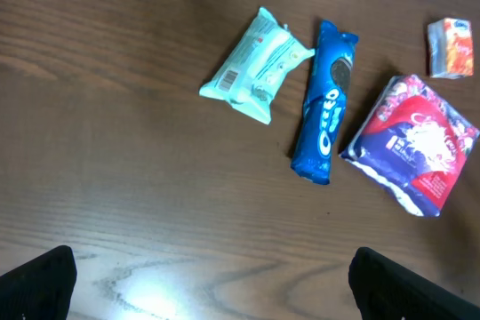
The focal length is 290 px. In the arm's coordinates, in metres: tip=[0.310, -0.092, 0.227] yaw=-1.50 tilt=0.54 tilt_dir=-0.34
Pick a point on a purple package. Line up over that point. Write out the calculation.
Purple package: at (411, 145)
Going straight down, the gripper lands at: (160, 196)
Error right in the image ≈ 0.275 m
Error up in the image ≈ 0.062 m
Image right, in the arm's axes = (cos(yaw), sin(yaw)) = (cos(-1.50), sin(-1.50)) = (0.071, -0.997)
Image up, in the arm's axes = (-sin(yaw), cos(yaw)) = (0.997, 0.071)
Move = error right · image right + error up · image up = 0.275 · (0.071, -0.997) + 0.062 · (0.997, 0.071) = (0.081, -0.270) m
Goal = tip + move = (0.310, -0.092) + (0.081, -0.270) = (0.391, -0.362) m
Distance to move = √(0.081² + (-0.270)²) = 0.282 m
Lined up to begin with (within 0.02 m)? 0.282 ≥ 0.02, so no
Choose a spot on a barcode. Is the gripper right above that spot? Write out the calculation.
Barcode: at (225, 84)
Going straight down, the gripper lands at: (160, 196)
Error right in the image ≈ 0.064 m
Error up in the image ≈ 0.124 m
Image right, in the arm's axes = (cos(yaw), sin(yaw)) = (cos(-1.50), sin(-1.50)) = (0.071, -0.997)
Image up, in the arm's axes = (-sin(yaw), cos(yaw)) = (0.997, 0.071)
Move = error right · image right + error up · image up = 0.064 · (0.071, -0.997) + 0.124 · (0.997, 0.071) = (0.128, -0.055) m
Goal = tip + move = (0.310, -0.092) + (0.128, -0.055) = (0.438, -0.147) m
Distance to move = √(0.128² + (-0.055)²) = 0.139 m
Lined up (within 0.02 m)? 0.139 ≥ 0.02, so no
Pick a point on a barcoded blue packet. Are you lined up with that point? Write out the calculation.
Barcoded blue packet: at (268, 52)
Going straight down, the gripper lands at: (160, 196)
Error right in the image ≈ 0.111 m
Error up in the image ≈ 0.160 m
Image right, in the arm's axes = (cos(yaw), sin(yaw)) = (cos(-1.50), sin(-1.50)) = (0.071, -0.997)
Image up, in the arm's axes = (-sin(yaw), cos(yaw)) = (0.997, 0.071)
Move = error right · image right + error up · image up = 0.111 · (0.071, -0.997) + 0.160 · (0.997, 0.071) = (0.167, -0.099) m
Goal = tip + move = (0.310, -0.092) + (0.167, -0.099) = (0.477, -0.191) m
Distance to move = √(0.167² + (-0.099)²) = 0.194 m
Lined up (within 0.02 m)? 0.194 ≥ 0.02, so no
